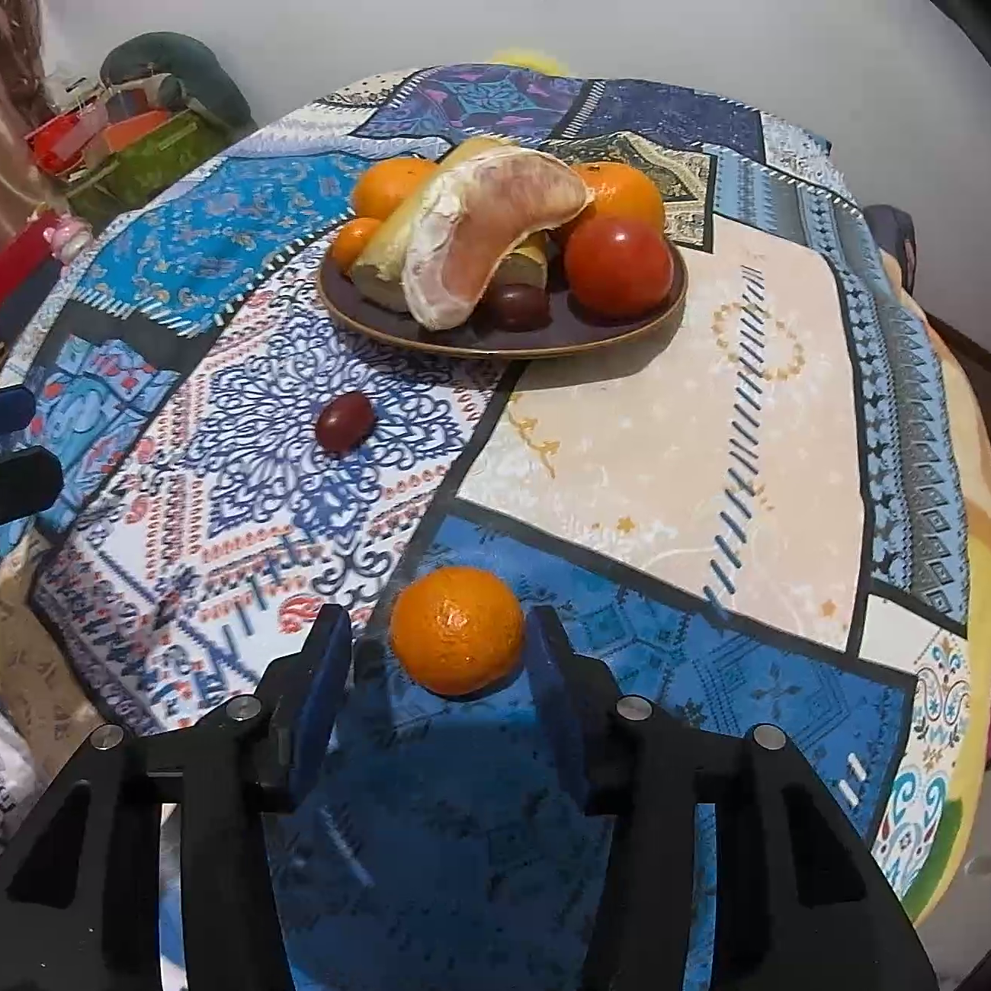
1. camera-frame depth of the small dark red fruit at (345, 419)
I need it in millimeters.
about 179 millimeters
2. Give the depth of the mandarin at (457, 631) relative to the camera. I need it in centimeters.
about 11.5 centimeters
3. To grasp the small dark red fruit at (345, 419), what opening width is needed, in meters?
about 0.027 meters
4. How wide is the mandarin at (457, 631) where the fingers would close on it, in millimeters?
about 35 millimeters
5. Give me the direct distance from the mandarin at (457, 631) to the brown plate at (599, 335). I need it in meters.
about 0.130 meters
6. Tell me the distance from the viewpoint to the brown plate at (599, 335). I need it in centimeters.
about 17.3 centimeters
